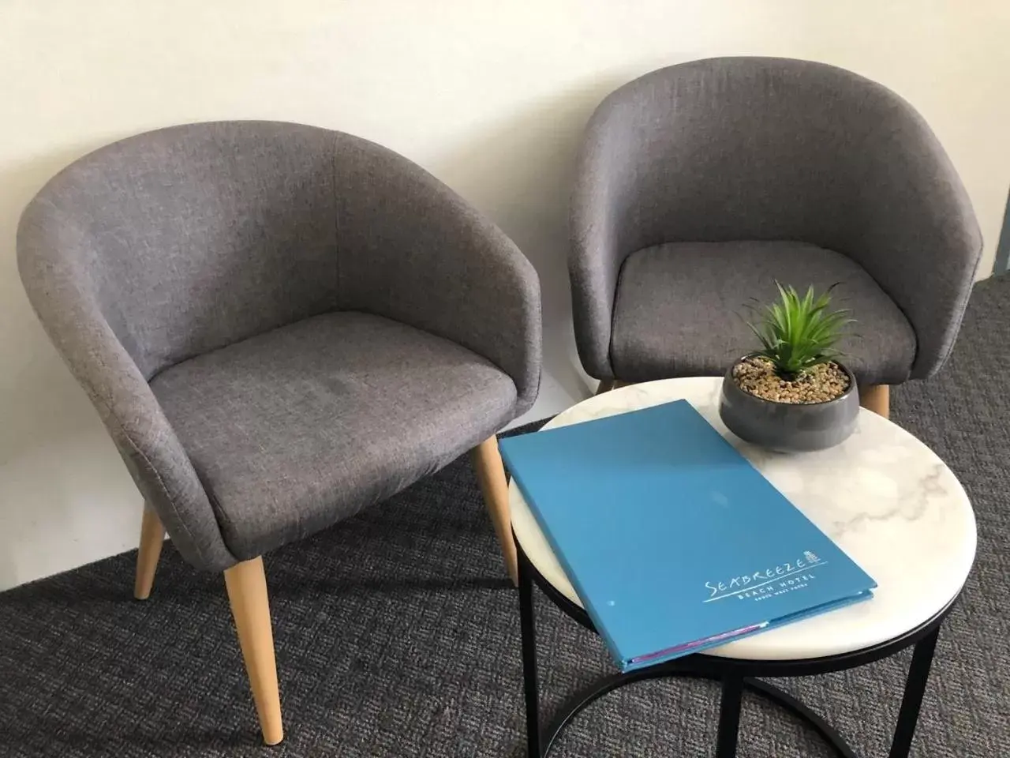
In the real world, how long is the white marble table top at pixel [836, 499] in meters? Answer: Approximately 0.45 meters.
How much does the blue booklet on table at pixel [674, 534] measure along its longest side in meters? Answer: I'd put the blue booklet on table at pixel [674, 534] at 0.37 meters.
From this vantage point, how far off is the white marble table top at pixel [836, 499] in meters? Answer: Around 1.35 meters.
